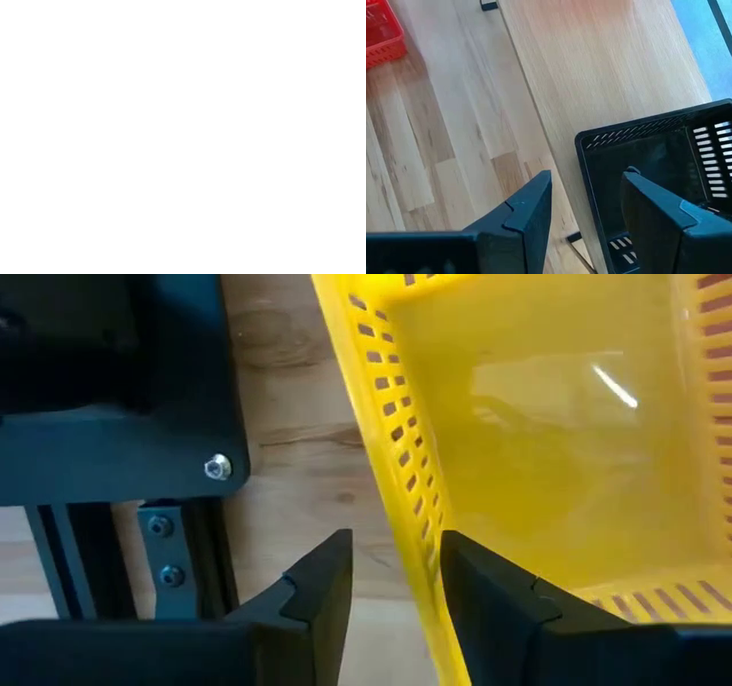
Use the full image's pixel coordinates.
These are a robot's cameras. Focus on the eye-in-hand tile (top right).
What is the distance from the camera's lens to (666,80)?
275mm

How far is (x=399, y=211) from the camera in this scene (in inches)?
13.44

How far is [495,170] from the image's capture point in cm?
37.1

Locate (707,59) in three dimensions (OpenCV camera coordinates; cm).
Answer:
(97.7, -47.6, 145.3)

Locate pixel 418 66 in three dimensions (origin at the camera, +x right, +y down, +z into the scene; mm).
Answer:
(-193, -105, 376)

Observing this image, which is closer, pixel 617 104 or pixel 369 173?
pixel 617 104

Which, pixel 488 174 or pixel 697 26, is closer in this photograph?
pixel 488 174

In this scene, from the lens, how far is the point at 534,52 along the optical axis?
0.820ft

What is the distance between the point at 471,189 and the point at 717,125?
1.047 feet

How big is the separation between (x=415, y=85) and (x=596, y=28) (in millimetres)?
271

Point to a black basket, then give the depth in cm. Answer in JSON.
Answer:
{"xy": [674, 175], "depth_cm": 26.0}

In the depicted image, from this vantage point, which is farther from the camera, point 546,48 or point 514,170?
point 514,170

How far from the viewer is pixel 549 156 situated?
38.7cm

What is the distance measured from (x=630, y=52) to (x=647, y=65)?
24 millimetres

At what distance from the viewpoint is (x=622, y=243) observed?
22.6 centimetres

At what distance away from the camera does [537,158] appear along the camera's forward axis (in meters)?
0.384

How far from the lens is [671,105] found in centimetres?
27.0
